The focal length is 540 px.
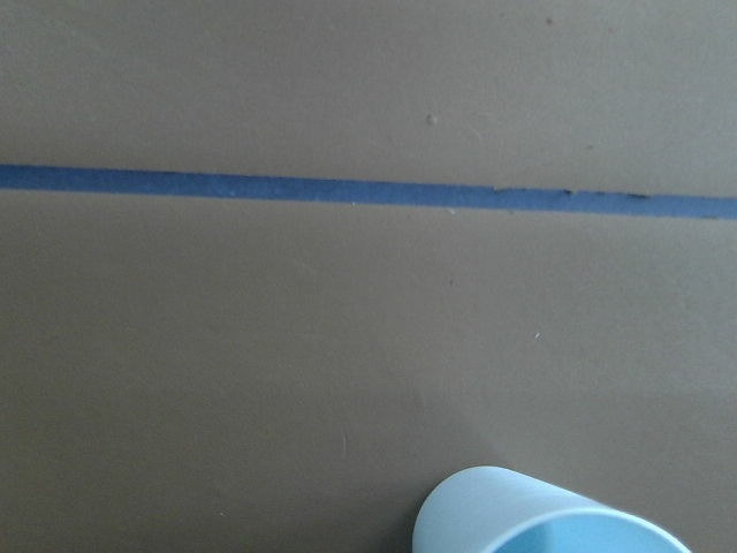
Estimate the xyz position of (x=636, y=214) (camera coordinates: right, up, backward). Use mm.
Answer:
(116, 28, -232)

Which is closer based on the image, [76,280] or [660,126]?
[76,280]

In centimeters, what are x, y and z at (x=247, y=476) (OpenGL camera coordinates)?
(-4.7, -7.5, -20.5)

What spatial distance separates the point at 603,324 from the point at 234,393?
0.505ft

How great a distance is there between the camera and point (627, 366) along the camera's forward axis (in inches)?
8.82

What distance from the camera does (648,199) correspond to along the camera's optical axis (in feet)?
0.76

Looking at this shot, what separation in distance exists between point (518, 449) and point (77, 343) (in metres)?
0.18

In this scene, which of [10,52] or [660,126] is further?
[660,126]

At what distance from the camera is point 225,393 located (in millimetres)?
207

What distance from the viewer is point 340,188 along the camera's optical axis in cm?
22.0

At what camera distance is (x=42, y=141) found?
210 millimetres

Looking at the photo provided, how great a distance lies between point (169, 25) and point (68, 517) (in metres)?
0.20

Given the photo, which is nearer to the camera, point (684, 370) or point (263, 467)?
point (263, 467)

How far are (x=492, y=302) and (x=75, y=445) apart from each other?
170 mm

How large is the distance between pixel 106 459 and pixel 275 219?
0.364 feet

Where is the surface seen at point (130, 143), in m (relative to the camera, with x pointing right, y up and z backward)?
(-0.095, 0.054, -0.213)

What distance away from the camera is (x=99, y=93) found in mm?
214

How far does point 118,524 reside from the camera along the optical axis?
19.8 centimetres

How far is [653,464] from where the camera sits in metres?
0.22

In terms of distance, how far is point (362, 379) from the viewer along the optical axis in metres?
0.21

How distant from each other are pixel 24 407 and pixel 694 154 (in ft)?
0.97
